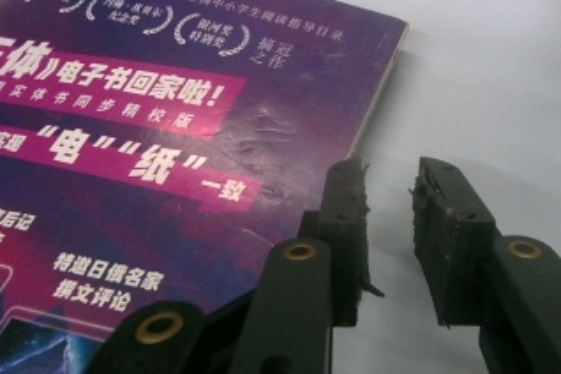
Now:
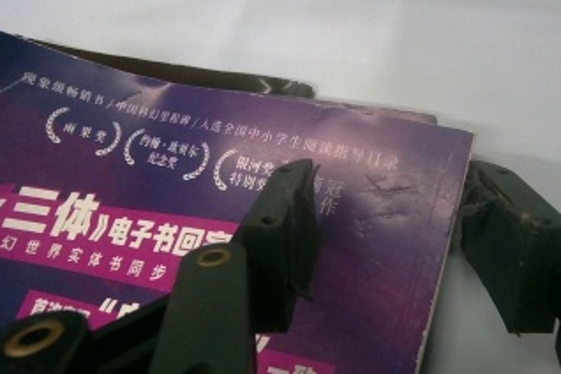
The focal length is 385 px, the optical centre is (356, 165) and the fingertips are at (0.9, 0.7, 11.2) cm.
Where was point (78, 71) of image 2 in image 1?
out of view
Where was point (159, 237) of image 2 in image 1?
[111, 77]
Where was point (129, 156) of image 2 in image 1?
[91, 13]
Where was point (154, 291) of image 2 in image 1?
[99, 120]
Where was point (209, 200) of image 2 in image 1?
[166, 51]
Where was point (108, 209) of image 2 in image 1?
[61, 54]
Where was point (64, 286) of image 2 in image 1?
[1, 115]
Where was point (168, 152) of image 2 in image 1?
[130, 12]
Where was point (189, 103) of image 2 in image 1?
out of view
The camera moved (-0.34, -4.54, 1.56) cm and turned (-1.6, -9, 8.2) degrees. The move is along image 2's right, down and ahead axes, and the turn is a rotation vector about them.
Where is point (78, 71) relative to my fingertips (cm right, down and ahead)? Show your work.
In image 1: out of view, so can't triangulate
Estimated depth ≈ 16.5 cm
Right of the camera = (x - centre x) · depth / focal length = (78 - 356) · 16.5 / 385 = -11.9 cm
Down from the camera = (y - centre y) · depth / focal length = (71 - 165) · 16.5 / 385 = -4.0 cm
Offset = (right, down, depth) - fingertips = (-11.9, -4.0, 16.5) - (0.9, 0.7, 11.2) = (-12.8, -4.7, 5.3) cm
Would the fingertips close on that exact spot? no
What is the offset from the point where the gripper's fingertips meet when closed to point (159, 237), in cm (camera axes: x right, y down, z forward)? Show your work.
In image 1: (111, 77)
Lens distortion: small
Corrected for the turn = (111, 77) rotated by (1.6, 9, -8.2) degrees = (178, 102)
Shift in y = 102 - 237 = -135 px
Pixels from centre = 102 - 165 = -63 px
Depth = (focal length · move down - pixels from centre · move ahead) / shift = (385 · (-4.54) - (-63) · 1.56) / (-135) = (-1747.9 - (-98.28)) / (-135) = -1649.62 / (-135) = 12.2 cm
Right of the camera = (x - centre x) · depth / focal length = (159 - 356) · 12.2 / 385 = -6.2 cm
Down from the camera = (y - centre y) · depth / focal length = (237 - 165) · 12.2 / 385 = 2.3 cm
Offset = (right, down, depth) - fingertips = (-6.2, 2.3, 12.2) - (0.9, 0.7, 11.2) = (-7.1, 1.6, 1.0) cm
Would the fingertips close on that exact spot? no
